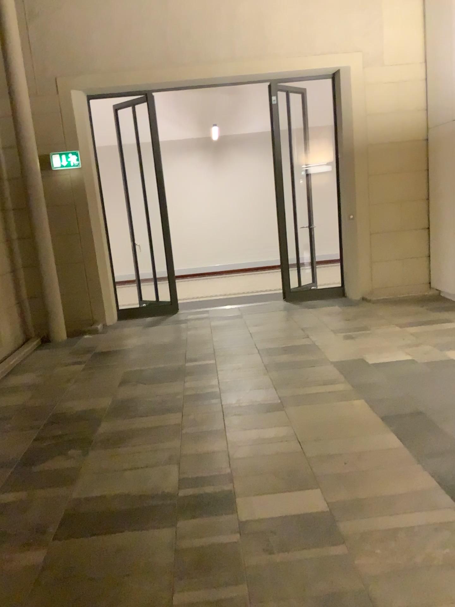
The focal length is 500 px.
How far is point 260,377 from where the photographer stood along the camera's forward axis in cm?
441

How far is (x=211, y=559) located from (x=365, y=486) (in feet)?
3.03

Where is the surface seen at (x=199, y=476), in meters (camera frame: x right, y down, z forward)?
(-0.16, 1.03, 2.89)

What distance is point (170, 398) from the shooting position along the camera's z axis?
409 centimetres

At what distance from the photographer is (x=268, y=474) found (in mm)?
2848

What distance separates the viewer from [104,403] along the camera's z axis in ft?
13.4

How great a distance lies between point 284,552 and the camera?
2193 mm

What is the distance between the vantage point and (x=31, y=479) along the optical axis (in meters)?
3.02

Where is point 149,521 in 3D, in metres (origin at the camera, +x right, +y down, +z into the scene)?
(-0.38, 1.12, 2.50)

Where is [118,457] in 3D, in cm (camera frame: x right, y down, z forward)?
(-68, 102, 318)

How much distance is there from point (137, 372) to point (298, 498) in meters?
2.51

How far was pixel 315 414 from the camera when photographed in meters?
3.57

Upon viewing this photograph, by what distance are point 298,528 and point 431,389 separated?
1931mm

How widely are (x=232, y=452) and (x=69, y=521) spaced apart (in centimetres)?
103

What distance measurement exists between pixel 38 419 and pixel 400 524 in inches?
109

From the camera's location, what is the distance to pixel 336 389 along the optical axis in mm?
4008

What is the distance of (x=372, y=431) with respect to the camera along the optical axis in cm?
324
